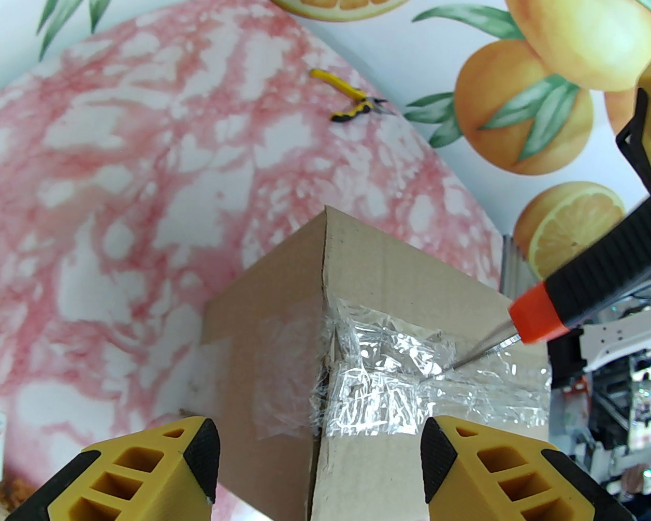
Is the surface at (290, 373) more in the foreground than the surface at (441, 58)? Yep
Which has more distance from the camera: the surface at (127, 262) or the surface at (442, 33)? The surface at (442, 33)
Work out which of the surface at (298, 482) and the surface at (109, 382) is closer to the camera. The surface at (298, 482)
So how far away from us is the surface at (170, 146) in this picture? 28.9 cm
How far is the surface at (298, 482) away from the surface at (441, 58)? 61.7 cm
